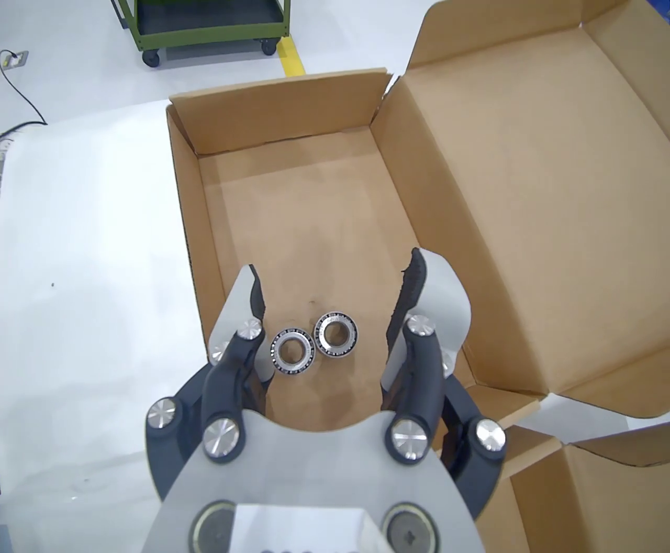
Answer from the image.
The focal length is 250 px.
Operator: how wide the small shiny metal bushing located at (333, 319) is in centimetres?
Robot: 3.7cm
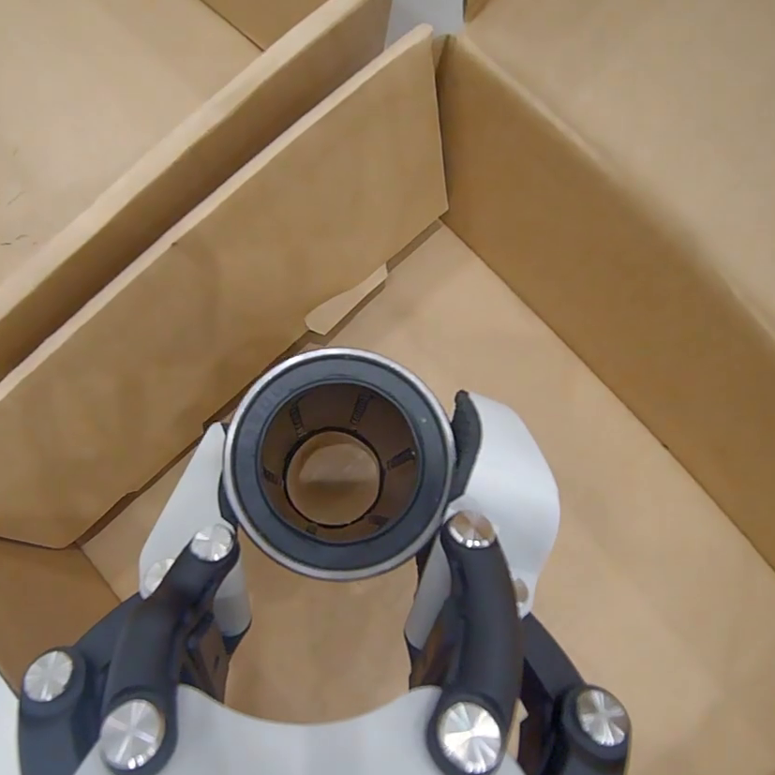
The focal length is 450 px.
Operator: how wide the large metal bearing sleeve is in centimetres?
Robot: 5.2cm
